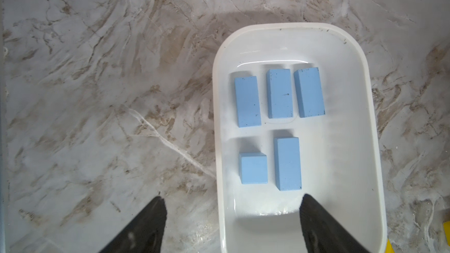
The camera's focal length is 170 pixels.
Is the blue block at (306, 76) within 5 centimetres of the gripper's line of approach?
Answer: no
What is the forward (approach-axis) distance from the jaw tips to the white tray at (341, 169) (centimetres)? Tell me briefly.
Answer: Something like 9.9 centimetres.
How much more forward travel do the fingers need to be level with the blue block at (306, 76) (centimetres)? Tell me briefly.
Answer: Approximately 15.6 centimetres.
